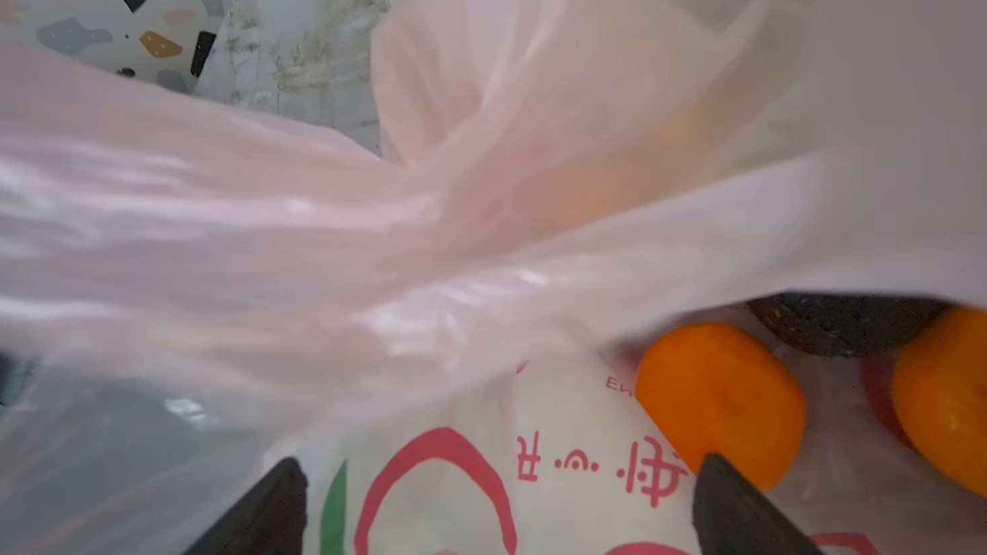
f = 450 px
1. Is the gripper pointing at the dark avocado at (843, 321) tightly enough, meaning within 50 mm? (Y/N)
N
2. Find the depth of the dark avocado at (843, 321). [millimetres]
155
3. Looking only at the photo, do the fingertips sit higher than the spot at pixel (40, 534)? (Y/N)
Y
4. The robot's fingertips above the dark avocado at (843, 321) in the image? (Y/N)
N
